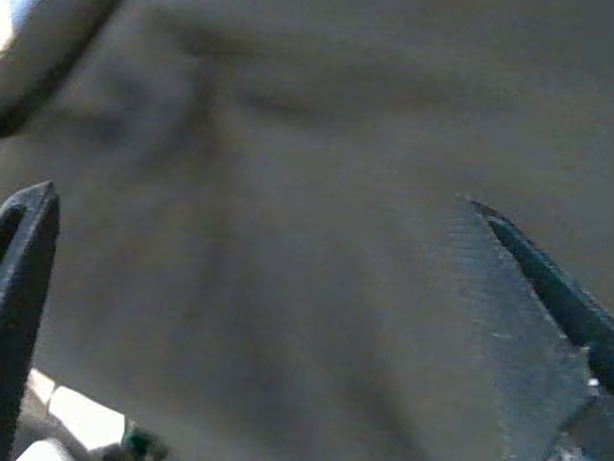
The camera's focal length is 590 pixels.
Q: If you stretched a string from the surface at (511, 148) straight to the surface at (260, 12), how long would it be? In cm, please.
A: 13.5 centimeters.
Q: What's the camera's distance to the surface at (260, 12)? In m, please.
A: 0.295 meters.
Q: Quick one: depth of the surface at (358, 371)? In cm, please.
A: 27.0 centimeters.
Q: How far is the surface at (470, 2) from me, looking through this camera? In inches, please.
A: 11.0 inches.
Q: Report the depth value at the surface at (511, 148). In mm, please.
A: 274 millimeters.
